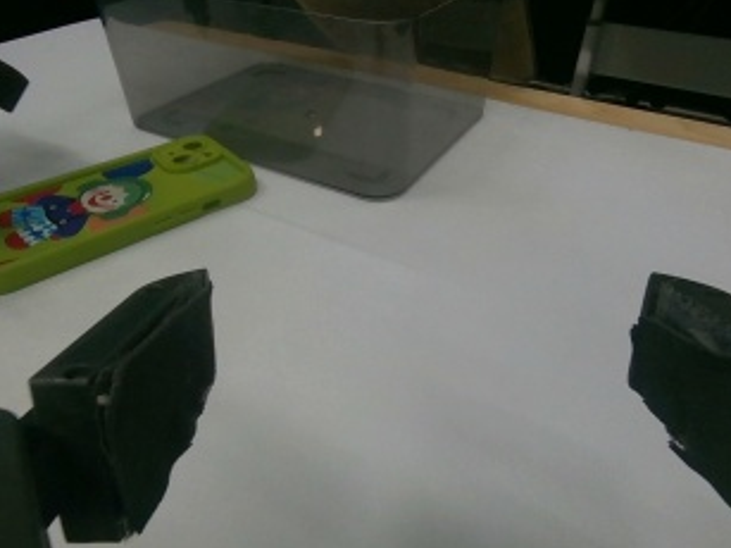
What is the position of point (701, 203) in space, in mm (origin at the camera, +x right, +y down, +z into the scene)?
(198, -41, 301)

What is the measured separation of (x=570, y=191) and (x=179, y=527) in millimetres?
268

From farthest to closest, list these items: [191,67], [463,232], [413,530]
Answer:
1. [191,67]
2. [463,232]
3. [413,530]

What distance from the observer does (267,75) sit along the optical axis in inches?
11.27

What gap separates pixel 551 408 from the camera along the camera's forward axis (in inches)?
7.58

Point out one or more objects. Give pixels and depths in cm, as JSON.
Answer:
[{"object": "phone", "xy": [91, 210], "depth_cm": 27.6}]

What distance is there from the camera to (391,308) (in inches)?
9.22

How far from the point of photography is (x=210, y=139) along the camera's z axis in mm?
334

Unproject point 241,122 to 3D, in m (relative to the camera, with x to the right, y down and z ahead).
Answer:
(-0.076, -0.093, 0.319)

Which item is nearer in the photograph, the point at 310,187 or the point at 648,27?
the point at 310,187

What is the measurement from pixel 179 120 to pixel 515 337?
262mm

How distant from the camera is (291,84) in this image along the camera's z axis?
0.926 ft

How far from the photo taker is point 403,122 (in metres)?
0.27

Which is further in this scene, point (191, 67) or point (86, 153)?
point (86, 153)

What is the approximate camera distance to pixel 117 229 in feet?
0.86

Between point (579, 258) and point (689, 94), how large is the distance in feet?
5.01

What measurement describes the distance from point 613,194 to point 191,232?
0.25 meters

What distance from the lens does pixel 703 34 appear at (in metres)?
1.40
